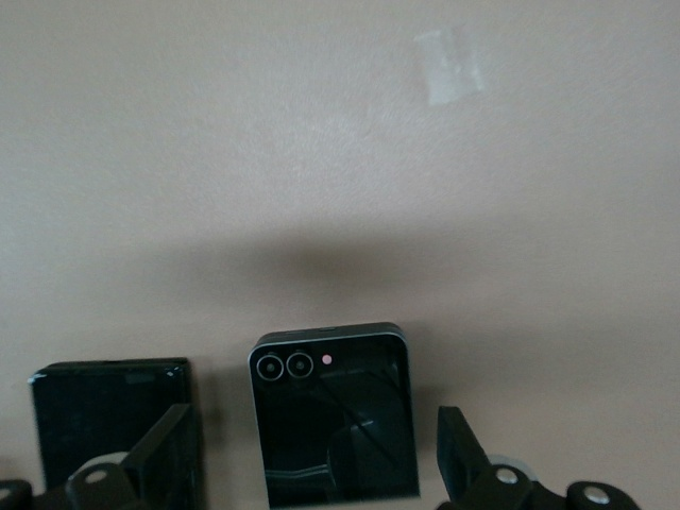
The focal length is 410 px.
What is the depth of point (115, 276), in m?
0.19
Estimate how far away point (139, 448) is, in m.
0.12
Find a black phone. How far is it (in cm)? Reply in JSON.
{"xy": [332, 387], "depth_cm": 18.1}
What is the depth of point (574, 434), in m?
0.20
